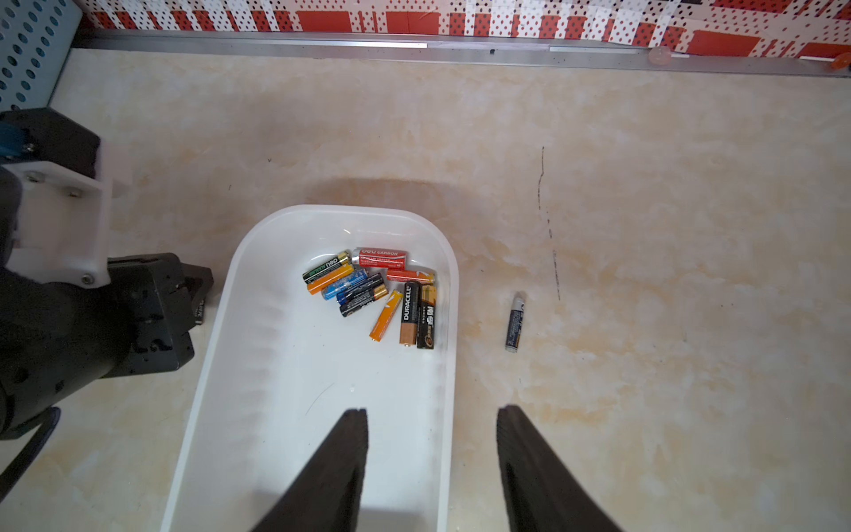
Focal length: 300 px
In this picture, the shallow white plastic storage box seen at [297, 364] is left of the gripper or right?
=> From what I can see, left.
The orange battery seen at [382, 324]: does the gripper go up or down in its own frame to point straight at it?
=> In the tool frame, the vertical direction toward the orange battery seen at [382, 324] is down.
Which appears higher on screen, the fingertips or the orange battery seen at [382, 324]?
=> The orange battery seen at [382, 324] is higher in the image.
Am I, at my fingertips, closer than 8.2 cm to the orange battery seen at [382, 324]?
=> nope
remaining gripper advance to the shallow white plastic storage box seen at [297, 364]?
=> Approx. 5.0 in.
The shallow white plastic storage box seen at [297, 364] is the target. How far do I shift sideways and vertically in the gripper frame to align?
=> Shift 4.5 in to the left and 3.9 in down.
